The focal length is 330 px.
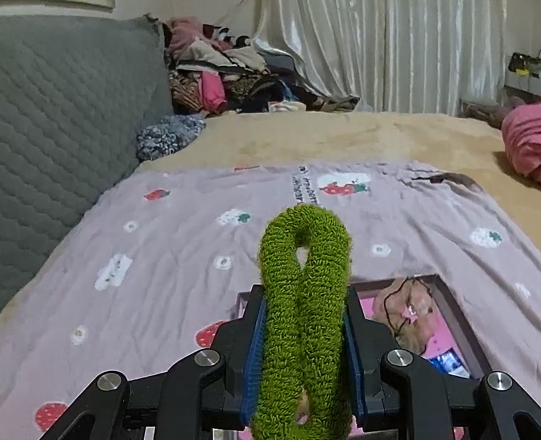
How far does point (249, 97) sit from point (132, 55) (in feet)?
2.503

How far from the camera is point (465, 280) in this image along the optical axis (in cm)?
46.3

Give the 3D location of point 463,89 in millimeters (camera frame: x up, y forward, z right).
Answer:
(1195, 2433, 1731)

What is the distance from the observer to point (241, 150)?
3.734 feet

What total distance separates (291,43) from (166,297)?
2.316 m

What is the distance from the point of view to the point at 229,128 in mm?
1408

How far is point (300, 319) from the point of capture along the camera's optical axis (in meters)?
0.103

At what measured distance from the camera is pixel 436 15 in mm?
2108

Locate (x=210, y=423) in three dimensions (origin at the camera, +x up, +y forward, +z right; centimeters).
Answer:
(-5.1, 7.0, -1.6)

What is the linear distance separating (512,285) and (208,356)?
0.539m

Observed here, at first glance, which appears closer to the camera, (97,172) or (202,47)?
(97,172)

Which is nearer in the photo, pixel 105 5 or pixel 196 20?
pixel 105 5

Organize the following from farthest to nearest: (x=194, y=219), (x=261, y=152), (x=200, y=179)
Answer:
(x=261, y=152) > (x=200, y=179) > (x=194, y=219)

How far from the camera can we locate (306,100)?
2110mm

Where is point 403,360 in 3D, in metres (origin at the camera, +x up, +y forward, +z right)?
(-0.037, 0.075, 0.033)

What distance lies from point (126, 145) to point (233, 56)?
1143 millimetres

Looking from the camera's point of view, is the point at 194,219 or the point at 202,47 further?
the point at 202,47

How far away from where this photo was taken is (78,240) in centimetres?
63.5

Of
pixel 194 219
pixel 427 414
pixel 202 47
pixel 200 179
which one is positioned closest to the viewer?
pixel 427 414

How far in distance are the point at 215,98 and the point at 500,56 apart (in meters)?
2.652

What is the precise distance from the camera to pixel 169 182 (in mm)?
877

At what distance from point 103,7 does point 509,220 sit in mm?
1841

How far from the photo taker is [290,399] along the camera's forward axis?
88 millimetres
